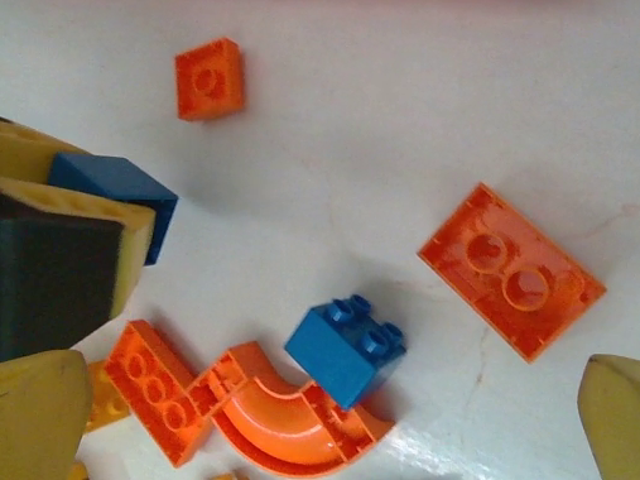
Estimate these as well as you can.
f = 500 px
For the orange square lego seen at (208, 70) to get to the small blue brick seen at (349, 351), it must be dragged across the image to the right.
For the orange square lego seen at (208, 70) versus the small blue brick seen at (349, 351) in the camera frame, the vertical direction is up.
